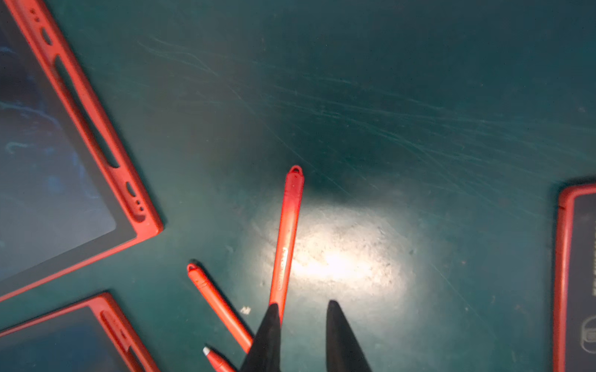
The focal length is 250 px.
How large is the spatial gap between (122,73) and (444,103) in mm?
157

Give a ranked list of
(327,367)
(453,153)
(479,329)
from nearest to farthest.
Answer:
(327,367)
(453,153)
(479,329)

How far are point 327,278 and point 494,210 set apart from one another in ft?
0.291

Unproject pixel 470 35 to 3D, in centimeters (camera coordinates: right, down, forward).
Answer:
(7.2, -5.9, 10.2)

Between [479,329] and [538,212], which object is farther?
[479,329]

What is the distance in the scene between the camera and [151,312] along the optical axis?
0.166 m

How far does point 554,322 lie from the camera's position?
0.131 meters

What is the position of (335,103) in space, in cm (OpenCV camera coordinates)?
(1.8, -3.7, 11.6)

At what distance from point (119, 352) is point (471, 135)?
0.245 m

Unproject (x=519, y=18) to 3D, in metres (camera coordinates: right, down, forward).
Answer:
(0.089, -0.063, 0.098)

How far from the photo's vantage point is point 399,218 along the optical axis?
0.127 meters

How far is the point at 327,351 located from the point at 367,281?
0.167 ft

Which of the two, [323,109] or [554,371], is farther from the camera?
[554,371]

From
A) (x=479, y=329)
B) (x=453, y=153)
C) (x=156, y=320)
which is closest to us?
(x=453, y=153)

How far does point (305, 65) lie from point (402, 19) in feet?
0.144

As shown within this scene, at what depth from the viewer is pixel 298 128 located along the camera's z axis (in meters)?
0.122

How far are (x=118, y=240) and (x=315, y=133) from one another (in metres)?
0.131

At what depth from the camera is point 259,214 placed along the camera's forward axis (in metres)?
0.137

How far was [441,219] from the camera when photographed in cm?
12.4

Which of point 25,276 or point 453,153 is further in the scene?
point 25,276

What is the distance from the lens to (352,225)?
13.1cm

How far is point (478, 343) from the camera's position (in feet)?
0.459

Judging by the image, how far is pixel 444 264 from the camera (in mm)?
130
